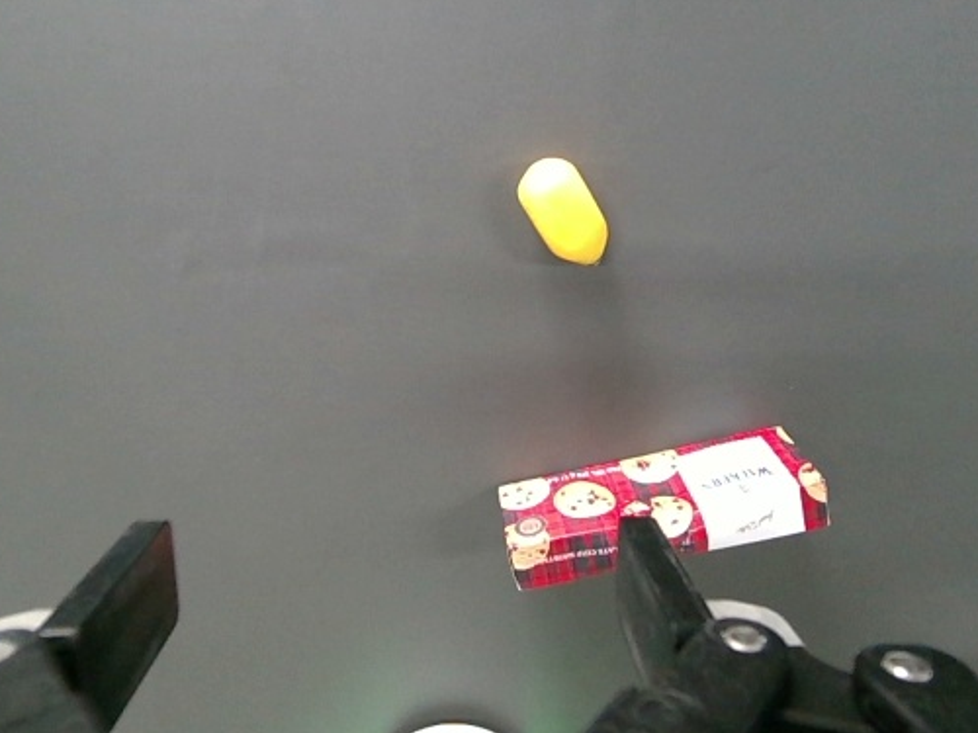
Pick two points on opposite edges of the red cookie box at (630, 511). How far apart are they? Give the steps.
Real size ~ 24.5 cm
Edges: (506, 538), (818, 472)
Apparent size = sqrt((818 - 506)**2 + (538 - 472)**2) = 319 px
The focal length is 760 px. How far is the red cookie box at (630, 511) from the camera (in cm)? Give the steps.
Depth = focal length * real size / apparent size = 760 * 24.5 / 319 = 58.4 cm
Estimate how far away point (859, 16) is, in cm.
55.4
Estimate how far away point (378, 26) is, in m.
0.553
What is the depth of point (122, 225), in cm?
58.8
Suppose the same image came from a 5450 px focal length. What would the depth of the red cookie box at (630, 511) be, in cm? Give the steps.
Depth = focal length * real size / apparent size = 5450 * 24.5 / 319 = 418.6 cm
